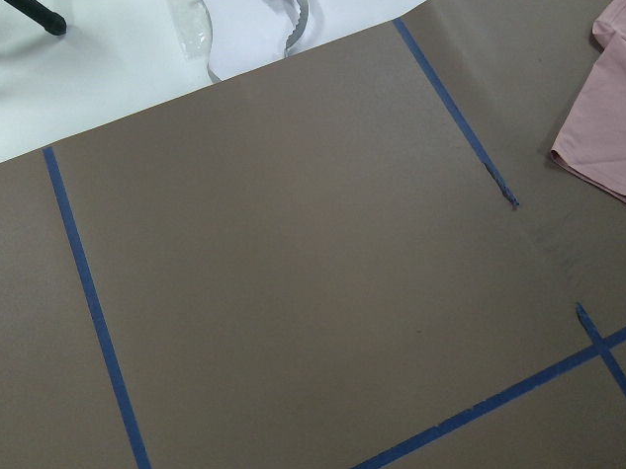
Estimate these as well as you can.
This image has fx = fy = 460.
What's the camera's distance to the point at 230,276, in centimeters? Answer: 42.9 cm
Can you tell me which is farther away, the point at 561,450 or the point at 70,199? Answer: the point at 70,199
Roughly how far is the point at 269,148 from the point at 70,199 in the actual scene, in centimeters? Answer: 20.2 cm
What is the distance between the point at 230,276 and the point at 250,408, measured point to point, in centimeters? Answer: 11.8 cm
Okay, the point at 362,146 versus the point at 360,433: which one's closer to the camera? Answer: the point at 360,433
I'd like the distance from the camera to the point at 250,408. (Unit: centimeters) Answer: 39.4 cm
